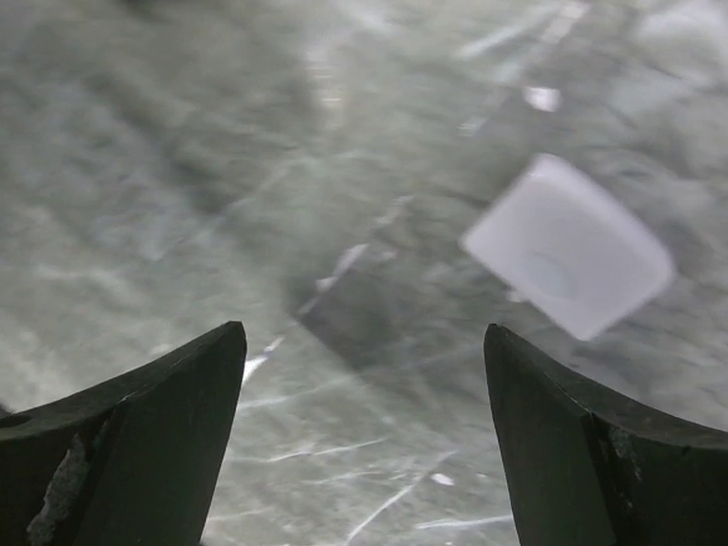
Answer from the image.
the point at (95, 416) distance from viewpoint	3.2 in.
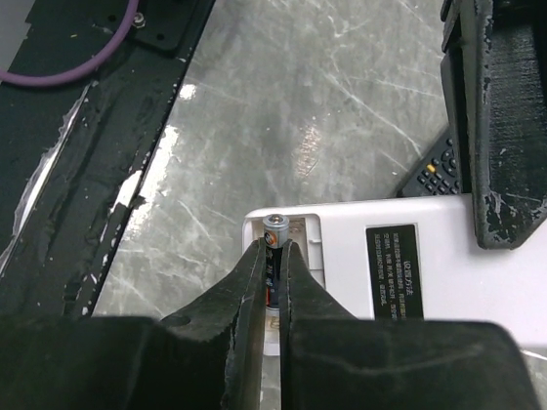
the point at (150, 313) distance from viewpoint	11.2 in.
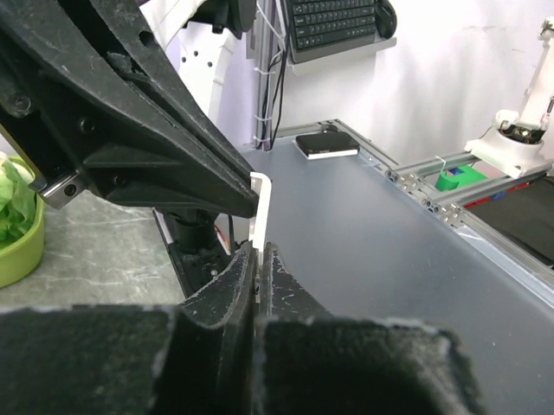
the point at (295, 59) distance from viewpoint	25.6 in.
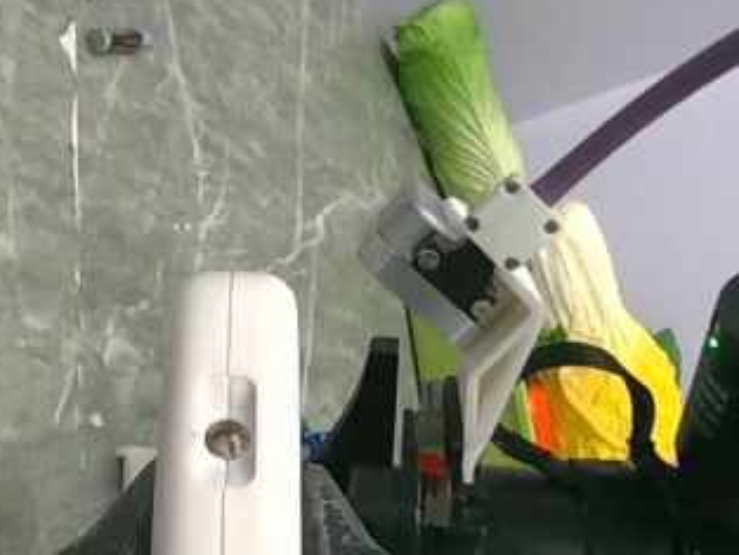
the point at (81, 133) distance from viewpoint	14.8 in.
